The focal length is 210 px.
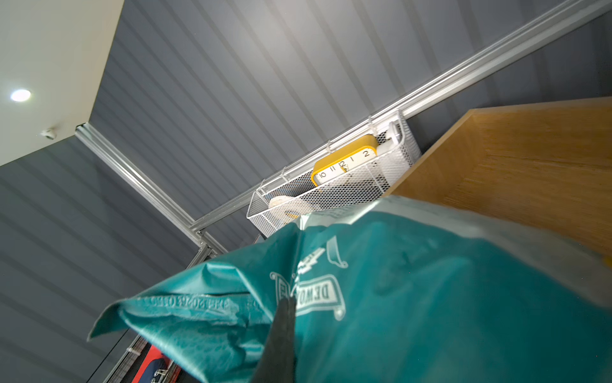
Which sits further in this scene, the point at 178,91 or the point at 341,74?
the point at 178,91

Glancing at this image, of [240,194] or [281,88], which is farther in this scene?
[240,194]

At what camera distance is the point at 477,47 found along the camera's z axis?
32.5cm

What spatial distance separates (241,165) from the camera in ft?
2.003

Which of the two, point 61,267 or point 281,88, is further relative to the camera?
point 61,267

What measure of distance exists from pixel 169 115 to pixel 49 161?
407mm

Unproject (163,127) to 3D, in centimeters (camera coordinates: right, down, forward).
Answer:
(-37.8, -15.8, 60.9)

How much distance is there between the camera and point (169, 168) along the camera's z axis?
0.710 meters

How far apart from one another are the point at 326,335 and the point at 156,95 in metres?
0.654

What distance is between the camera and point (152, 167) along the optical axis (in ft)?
2.397

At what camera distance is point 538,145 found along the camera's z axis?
0.910 ft

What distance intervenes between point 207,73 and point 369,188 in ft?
1.367

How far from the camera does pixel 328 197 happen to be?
0.436m

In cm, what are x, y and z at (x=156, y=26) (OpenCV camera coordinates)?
(-29.1, -31.2, 44.5)

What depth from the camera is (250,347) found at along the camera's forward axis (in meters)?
0.110

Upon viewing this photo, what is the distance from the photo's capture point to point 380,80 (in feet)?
1.274

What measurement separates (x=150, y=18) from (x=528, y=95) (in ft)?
2.294

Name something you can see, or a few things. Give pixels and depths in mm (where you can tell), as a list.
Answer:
- light-brown wooden shelf (530,159): 294 mm
- teal fertilizer bag (431,298)
